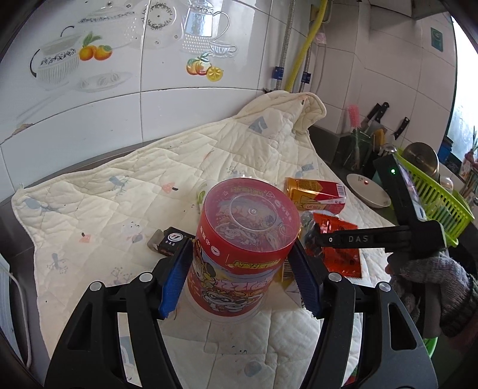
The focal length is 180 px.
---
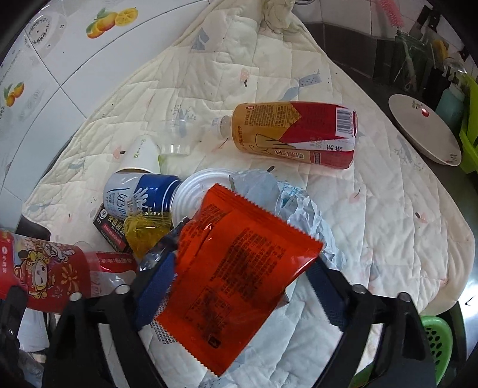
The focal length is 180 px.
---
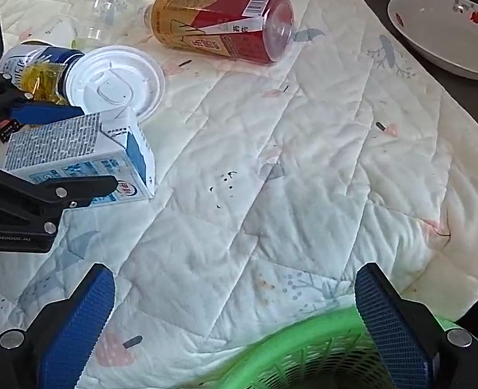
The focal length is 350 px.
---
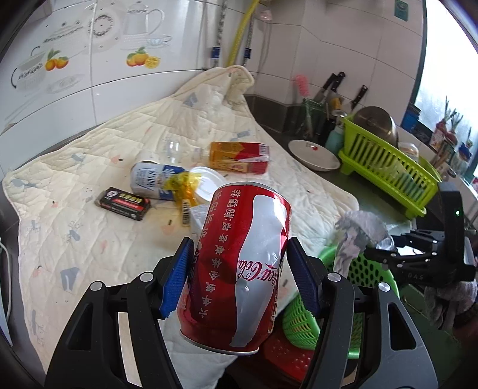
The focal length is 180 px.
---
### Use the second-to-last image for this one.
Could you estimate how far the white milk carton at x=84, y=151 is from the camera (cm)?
21.5

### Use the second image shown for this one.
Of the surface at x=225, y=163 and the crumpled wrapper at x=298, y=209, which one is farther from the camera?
surface at x=225, y=163

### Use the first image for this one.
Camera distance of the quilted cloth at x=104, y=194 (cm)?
28.6

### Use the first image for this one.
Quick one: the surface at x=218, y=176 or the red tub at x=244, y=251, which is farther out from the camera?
surface at x=218, y=176

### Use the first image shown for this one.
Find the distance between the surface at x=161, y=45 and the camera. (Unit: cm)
24.3

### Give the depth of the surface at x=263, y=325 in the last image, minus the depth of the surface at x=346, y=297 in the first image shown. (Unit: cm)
2.1

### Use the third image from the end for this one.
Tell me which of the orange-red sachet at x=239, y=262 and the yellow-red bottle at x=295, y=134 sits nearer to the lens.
orange-red sachet

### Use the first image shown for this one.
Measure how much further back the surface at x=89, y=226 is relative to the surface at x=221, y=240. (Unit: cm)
17.8

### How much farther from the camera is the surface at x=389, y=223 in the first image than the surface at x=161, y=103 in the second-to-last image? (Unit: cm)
6.6

